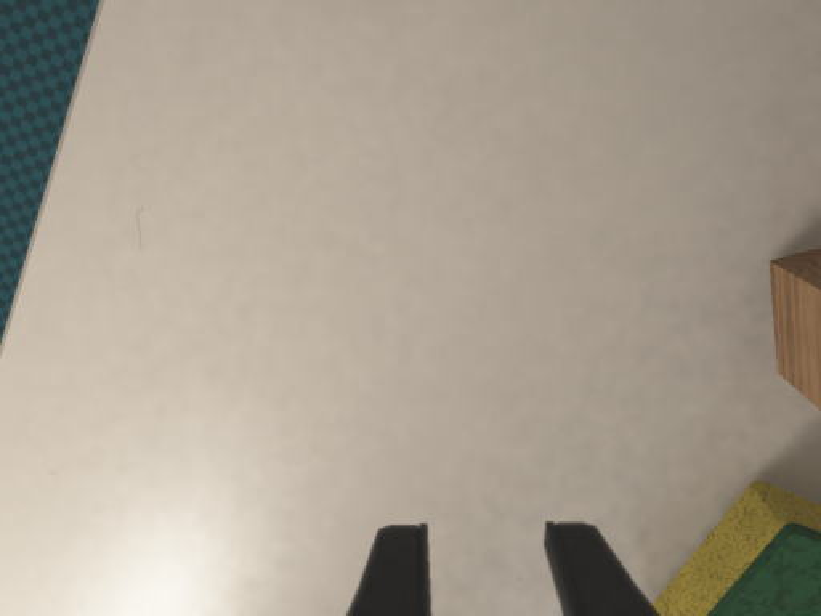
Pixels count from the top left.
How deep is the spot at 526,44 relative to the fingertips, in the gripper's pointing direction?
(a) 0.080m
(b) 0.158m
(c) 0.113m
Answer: (c) 0.113m
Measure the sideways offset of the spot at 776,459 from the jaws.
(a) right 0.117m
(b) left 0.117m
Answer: (a) right 0.117m
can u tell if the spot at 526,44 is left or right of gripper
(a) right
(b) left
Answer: (a) right
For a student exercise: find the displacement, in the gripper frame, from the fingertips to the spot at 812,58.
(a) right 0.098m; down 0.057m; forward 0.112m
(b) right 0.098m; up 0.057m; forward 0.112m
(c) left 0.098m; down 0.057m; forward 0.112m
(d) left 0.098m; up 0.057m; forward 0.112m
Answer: (b) right 0.098m; up 0.057m; forward 0.112m
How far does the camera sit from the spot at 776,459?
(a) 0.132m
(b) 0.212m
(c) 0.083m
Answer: (b) 0.212m
